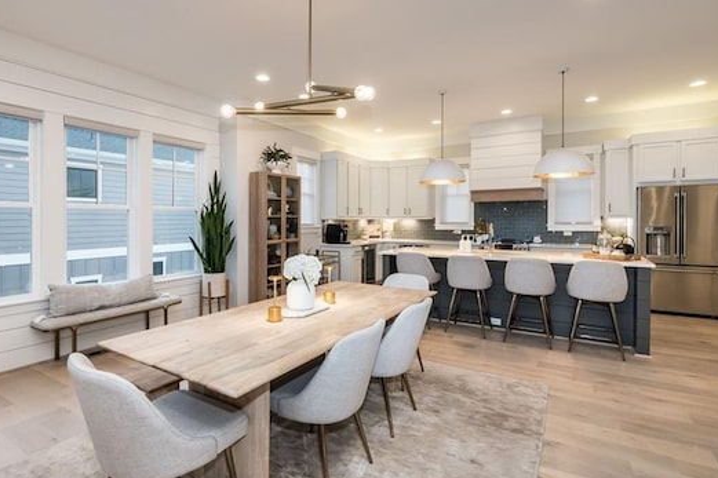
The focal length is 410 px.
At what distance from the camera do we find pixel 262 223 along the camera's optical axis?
17.1 ft

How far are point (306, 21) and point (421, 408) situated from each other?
10.0 feet

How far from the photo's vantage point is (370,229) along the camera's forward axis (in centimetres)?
819

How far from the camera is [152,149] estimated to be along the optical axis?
444cm

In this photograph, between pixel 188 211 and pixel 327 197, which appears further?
pixel 327 197

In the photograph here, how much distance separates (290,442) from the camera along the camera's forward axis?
2365mm

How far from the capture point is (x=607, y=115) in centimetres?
632

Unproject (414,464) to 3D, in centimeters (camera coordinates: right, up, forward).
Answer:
(29, -122, 218)

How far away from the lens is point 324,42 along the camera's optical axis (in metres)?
3.57

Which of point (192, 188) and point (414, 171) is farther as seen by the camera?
point (414, 171)

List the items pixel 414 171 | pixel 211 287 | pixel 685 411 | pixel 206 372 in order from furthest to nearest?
pixel 414 171
pixel 211 287
pixel 685 411
pixel 206 372

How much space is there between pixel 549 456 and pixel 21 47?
16.3 ft

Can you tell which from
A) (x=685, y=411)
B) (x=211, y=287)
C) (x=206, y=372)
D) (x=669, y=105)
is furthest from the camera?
(x=669, y=105)

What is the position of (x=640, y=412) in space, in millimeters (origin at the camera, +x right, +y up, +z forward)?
(1909, -1187, 2865)

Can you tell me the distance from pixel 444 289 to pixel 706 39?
3.40m

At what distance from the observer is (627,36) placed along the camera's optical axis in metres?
3.63

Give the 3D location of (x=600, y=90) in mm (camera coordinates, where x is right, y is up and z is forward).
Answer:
(2893, 1791, 5115)

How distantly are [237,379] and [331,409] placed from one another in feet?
1.75

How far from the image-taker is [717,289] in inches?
212

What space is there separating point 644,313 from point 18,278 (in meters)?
5.78

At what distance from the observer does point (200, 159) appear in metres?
5.09

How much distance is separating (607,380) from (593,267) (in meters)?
1.05

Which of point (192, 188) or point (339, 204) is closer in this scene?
point (192, 188)
